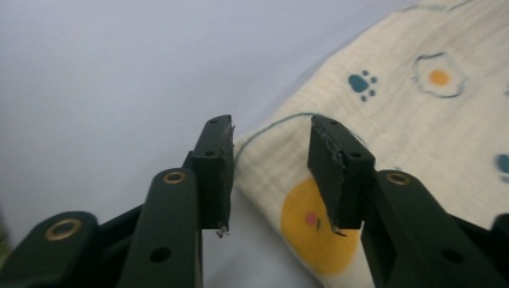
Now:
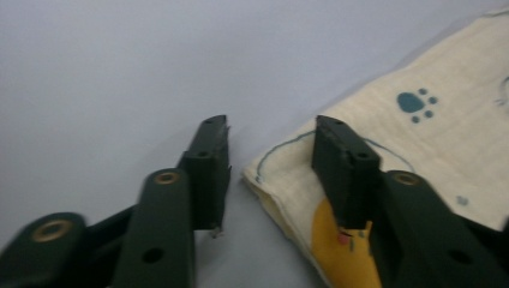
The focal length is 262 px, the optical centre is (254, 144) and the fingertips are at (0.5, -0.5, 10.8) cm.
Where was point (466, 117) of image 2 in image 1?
[397, 93]
